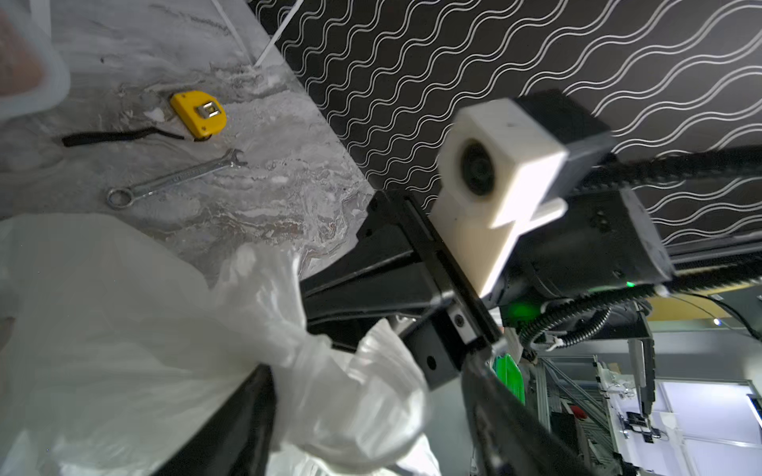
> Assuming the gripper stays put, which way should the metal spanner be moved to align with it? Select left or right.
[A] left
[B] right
B
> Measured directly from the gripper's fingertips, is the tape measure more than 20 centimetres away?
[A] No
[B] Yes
B
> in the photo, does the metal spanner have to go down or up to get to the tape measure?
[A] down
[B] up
B
